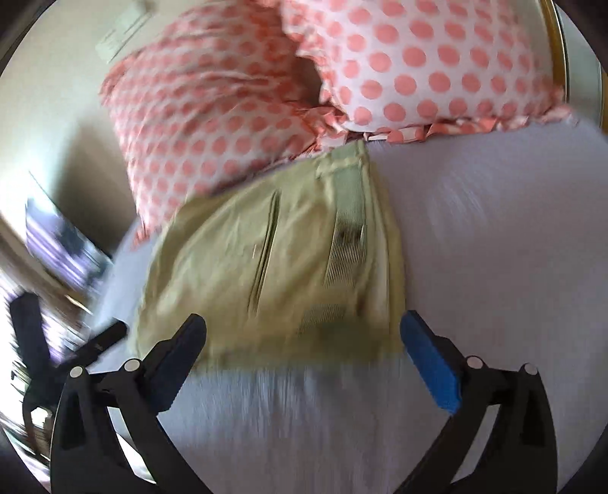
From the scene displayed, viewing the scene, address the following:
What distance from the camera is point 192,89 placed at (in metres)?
0.308

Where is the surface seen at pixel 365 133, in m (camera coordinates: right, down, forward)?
(0.086, -0.159, 0.288)

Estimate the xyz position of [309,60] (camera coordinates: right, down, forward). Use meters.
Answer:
(0.010, -0.339, 0.320)

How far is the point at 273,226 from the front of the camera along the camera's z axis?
23.3cm

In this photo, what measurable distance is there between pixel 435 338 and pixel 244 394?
0.156 meters

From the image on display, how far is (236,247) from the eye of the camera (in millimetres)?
243

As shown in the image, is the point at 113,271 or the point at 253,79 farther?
the point at 113,271

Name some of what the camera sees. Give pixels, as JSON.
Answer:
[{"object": "cream wall", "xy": [49, 125]}]

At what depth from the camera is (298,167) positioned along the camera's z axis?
0.832ft

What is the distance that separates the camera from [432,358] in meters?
0.073

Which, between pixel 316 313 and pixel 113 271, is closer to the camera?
pixel 316 313

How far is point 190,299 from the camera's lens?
22.7cm

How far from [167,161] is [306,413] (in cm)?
43.5

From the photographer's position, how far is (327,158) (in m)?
0.235

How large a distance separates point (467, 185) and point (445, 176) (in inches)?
1.09

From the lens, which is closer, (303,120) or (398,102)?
(398,102)

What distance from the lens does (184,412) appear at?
16.9 cm

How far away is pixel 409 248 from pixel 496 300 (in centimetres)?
8.3
